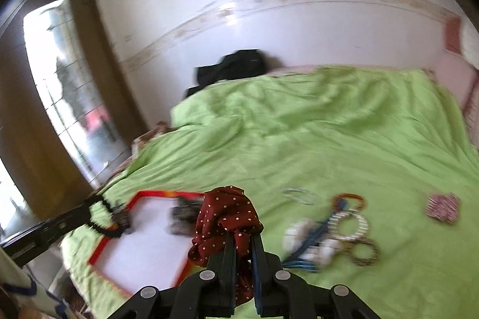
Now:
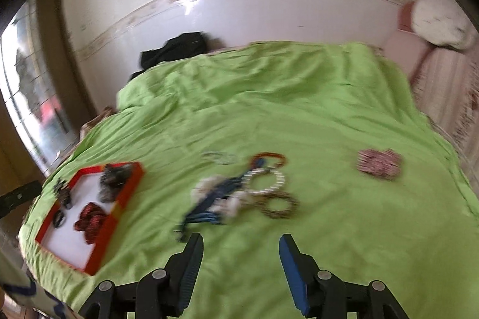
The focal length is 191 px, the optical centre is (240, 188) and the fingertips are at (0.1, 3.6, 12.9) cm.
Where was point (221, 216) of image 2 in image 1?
[315, 264]
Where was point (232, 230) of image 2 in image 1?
[323, 278]
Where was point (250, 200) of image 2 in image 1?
[341, 247]
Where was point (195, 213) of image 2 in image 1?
[289, 260]
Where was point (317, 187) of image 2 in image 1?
[394, 233]
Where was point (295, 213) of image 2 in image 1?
[377, 261]
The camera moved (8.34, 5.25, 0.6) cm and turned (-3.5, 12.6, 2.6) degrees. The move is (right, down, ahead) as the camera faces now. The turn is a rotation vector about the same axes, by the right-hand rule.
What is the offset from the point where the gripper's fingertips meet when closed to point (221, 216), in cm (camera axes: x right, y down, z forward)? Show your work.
Same point in image 1: (315, 264)
Lens distortion: too large to triangulate
Depth ≈ 25.9 cm
Right of the camera = (x − centre x) × depth ÷ focal length = (221 − 240) × 25.9 ÷ 191 = -2.6 cm
Down from the camera = (y − centre y) × depth ÷ focal length = (216 − 188) × 25.9 ÷ 191 = 3.8 cm
Offset = (right, down, depth) − fingertips = (-2.6, 3.8, 25.9) − (0.1, 3.6, 12.9) = (-2.7, 0.2, 13.0) cm
If I closed now, would that point be between the fingertips? no
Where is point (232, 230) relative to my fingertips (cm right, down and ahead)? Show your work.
Same point in image 1: (323, 278)
Lens distortion: too large to triangulate
Depth ≈ 26.5 cm
Right of the camera ≈ -1.1 cm
Down from the camera ≈ 6.0 cm
Offset = (right, down, depth) − fingertips = (-1.1, 6.0, 26.5) − (0.1, 3.6, 12.9) = (-1.2, 2.4, 13.6) cm
If I closed now, would that point be between the fingertips? no
